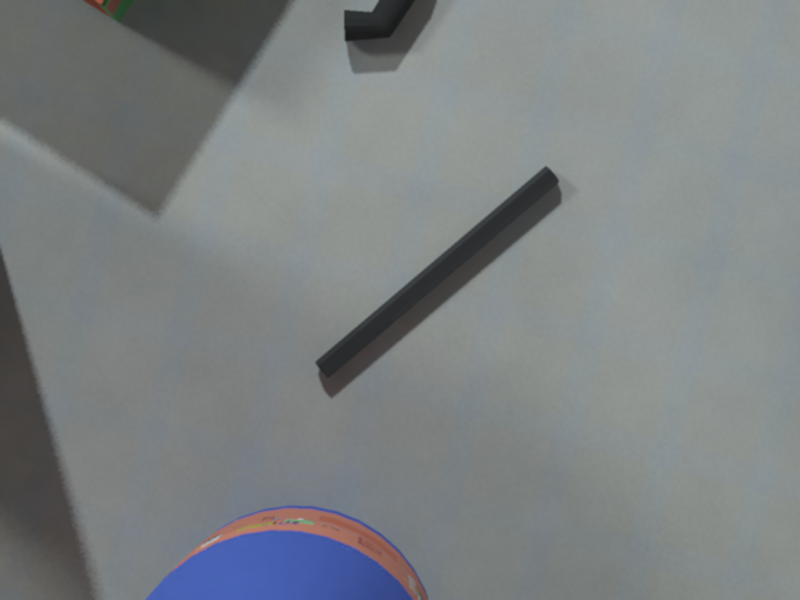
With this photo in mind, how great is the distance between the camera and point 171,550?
26.82 inches

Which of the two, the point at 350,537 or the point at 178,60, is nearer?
the point at 350,537

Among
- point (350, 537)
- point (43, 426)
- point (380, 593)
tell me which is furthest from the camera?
point (43, 426)

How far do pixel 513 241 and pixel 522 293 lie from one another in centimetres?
1.2

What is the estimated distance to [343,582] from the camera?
56.3 cm

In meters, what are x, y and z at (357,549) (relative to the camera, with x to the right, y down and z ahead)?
(-0.008, 0.047, 0.587)

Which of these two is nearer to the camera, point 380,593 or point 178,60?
point 380,593

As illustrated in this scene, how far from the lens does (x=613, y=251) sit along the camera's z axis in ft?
2.239

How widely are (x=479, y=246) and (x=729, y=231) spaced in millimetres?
55

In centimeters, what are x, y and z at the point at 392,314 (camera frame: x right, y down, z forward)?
(-0.2, 0.3, 67.8)

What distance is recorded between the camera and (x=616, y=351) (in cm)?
68.2

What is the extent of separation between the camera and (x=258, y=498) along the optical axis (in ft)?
2.236

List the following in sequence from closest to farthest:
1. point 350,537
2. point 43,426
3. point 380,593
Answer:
1. point 380,593
2. point 350,537
3. point 43,426

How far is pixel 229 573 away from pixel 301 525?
43 mm

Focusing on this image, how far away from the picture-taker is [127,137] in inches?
26.88

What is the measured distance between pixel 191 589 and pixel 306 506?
0.384 feet

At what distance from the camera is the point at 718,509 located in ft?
2.236

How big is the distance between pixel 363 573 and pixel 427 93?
0.150 m

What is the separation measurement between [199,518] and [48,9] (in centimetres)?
11.7

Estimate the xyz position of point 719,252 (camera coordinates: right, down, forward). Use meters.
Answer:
(0.070, -0.010, 0.682)

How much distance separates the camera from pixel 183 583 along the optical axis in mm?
566

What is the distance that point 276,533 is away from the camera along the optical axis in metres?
0.577
